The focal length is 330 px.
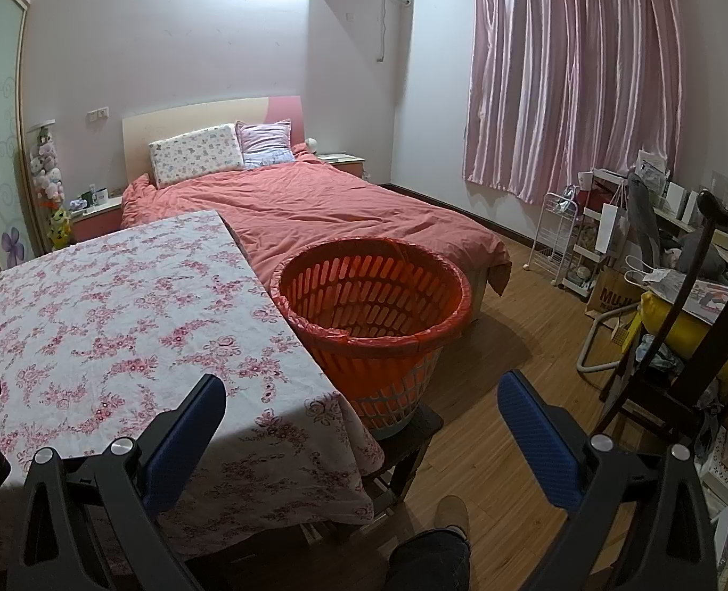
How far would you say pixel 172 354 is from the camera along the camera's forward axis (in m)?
0.29

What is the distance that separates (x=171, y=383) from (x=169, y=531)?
0.486 feet

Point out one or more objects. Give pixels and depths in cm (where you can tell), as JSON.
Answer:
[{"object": "red cover", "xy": [343, 202], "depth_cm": 152.5}, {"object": "orange slatted basket", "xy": [375, 304], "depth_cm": 60.5}, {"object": "dark wooden chair", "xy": [710, 319]}]

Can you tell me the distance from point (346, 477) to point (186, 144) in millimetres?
2332

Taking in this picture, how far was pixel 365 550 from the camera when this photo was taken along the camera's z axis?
686 mm

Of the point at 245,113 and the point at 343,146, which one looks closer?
the point at 245,113

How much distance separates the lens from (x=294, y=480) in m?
0.28

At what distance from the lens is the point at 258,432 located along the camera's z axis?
0.770 feet

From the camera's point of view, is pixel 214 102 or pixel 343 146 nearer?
pixel 214 102

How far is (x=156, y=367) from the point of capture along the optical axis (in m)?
0.27

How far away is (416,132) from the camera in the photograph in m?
2.92

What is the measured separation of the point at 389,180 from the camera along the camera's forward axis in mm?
3385

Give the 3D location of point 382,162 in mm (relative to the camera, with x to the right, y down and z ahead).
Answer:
(189, -1382, 3233)

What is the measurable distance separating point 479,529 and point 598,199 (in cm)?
174.5

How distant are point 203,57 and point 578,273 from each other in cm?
305.4

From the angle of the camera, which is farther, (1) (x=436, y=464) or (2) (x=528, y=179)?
(2) (x=528, y=179)

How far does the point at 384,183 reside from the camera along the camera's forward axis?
3381 millimetres

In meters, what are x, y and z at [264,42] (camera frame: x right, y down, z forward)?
(-0.799, -2.009, 1.960)
